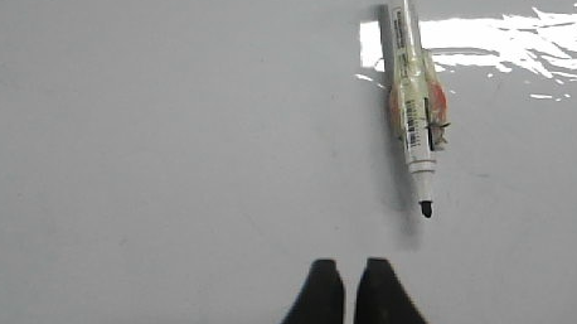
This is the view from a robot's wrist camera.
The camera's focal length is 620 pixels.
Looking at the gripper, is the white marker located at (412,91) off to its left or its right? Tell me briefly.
Should be right.
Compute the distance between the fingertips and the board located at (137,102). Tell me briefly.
The fingertips are 9.5 inches from the board located at (137,102).
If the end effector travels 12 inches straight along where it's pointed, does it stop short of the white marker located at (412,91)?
No.
